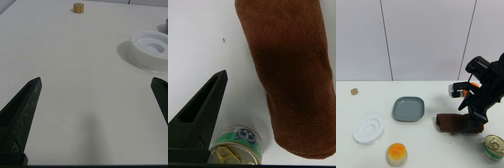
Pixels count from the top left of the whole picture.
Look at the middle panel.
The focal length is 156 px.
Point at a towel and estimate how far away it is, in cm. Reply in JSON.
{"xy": [293, 74], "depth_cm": 12.3}
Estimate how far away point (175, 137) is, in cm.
6.5
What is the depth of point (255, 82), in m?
0.179
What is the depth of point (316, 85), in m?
0.124
